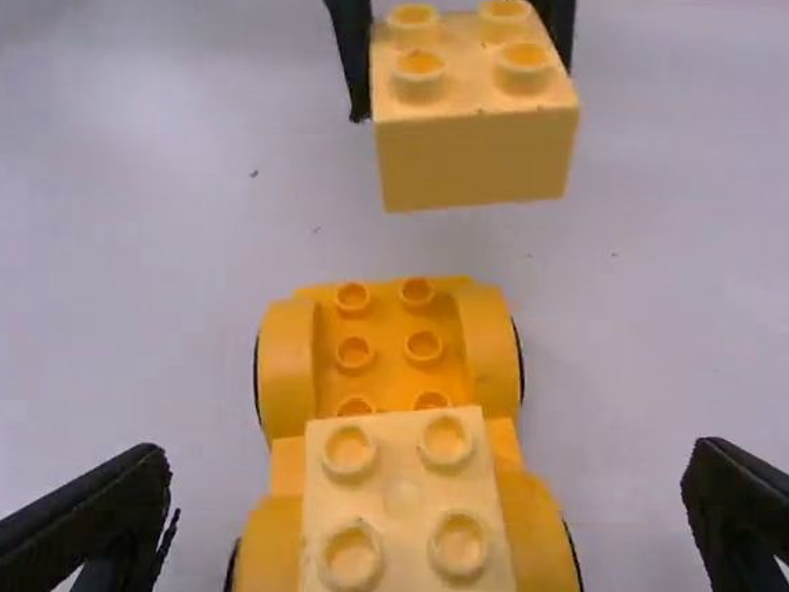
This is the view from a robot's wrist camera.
**Compute the depth of the block at <473, 143> in camera coordinates. Reply in plain English.**
Looking through the camera, the block at <473, 143> is about 8.5 cm away.

**You're looking through the wrist camera. How would you move to aim straight at the block at <473, 143>? Reply in plain English.**
Before approaching the block at <473, 143>, the arm must first move 0.6 cm right and 5.4 cm up.

